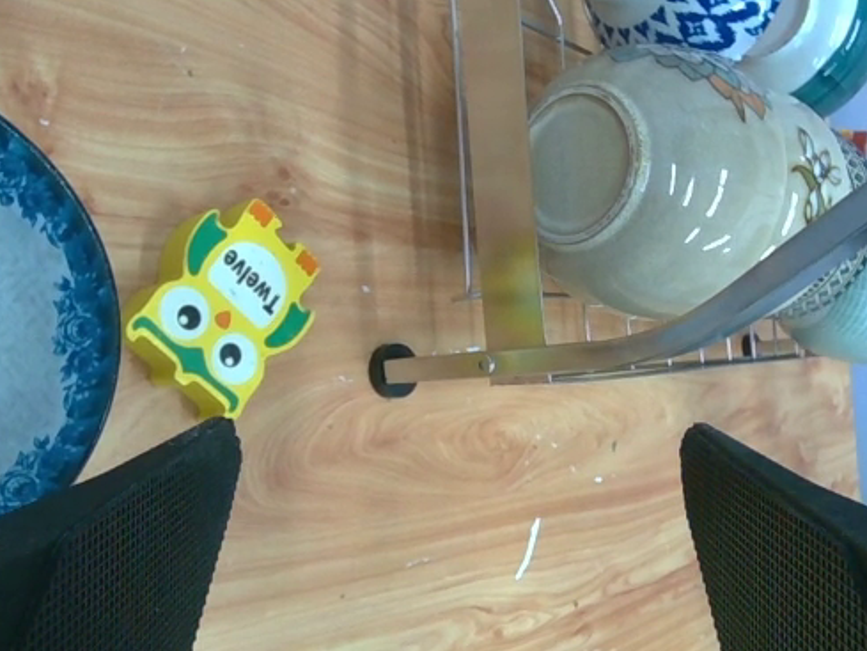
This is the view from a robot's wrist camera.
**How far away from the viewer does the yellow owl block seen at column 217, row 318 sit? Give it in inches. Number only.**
9.9

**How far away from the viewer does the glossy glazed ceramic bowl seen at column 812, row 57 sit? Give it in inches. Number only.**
16.4

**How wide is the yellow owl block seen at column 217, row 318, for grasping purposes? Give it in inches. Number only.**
2.0

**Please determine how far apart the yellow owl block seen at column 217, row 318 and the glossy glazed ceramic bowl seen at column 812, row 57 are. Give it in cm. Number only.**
35.1

